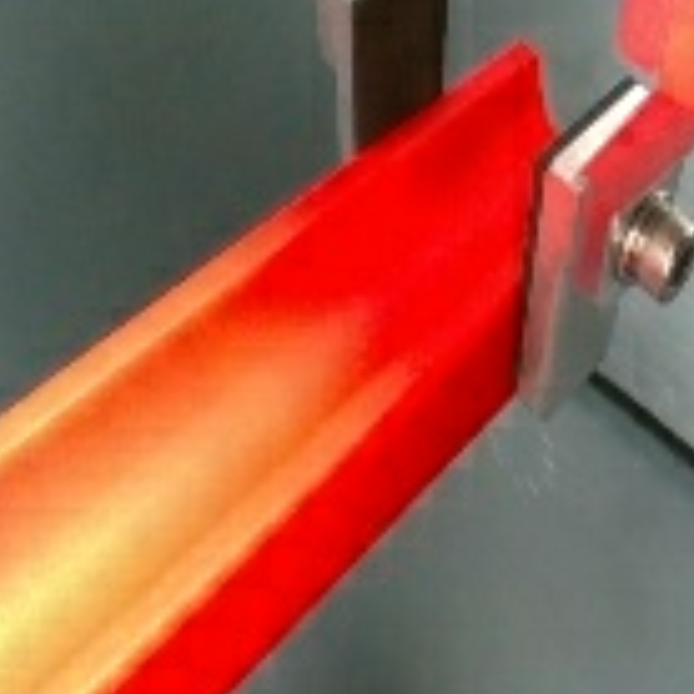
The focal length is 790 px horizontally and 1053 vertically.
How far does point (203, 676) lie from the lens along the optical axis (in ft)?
0.344

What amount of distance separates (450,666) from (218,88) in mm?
209

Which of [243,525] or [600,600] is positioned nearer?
[243,525]

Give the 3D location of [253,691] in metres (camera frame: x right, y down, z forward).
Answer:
(-0.035, 0.097, 0.293)

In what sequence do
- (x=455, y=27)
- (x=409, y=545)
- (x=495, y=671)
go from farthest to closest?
(x=455, y=27) > (x=409, y=545) > (x=495, y=671)

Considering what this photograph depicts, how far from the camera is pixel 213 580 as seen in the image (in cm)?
10.0

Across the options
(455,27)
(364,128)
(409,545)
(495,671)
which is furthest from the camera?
(455,27)

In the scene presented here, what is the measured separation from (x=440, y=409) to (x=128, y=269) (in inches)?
9.37

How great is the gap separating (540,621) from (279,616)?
223 mm

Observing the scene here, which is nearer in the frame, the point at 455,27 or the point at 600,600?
the point at 600,600

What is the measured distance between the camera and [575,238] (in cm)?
10.6

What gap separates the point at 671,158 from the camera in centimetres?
10.9

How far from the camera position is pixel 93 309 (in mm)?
324

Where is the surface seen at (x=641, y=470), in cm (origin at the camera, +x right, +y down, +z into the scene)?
(13.3, 4.2, 34.5)

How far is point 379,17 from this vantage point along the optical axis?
132mm

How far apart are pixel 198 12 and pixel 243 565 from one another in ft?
0.932

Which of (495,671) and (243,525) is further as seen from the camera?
(495,671)

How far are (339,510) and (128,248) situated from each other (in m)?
0.242

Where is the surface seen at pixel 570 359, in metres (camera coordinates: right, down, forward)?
(0.036, 0.002, 0.124)

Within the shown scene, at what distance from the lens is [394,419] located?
0.371ft

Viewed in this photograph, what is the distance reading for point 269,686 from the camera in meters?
0.294

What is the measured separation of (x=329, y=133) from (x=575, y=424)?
158mm

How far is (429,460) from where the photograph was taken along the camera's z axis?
12.3 cm
